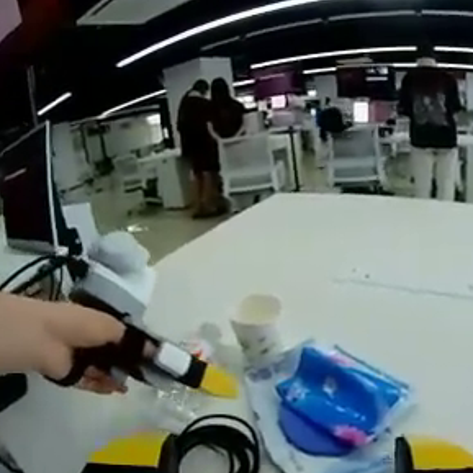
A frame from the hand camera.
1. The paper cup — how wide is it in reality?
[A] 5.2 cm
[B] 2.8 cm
[A]
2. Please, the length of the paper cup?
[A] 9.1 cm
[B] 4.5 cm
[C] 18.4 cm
[A]
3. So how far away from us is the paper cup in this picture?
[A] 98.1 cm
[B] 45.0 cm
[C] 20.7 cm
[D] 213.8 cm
[B]
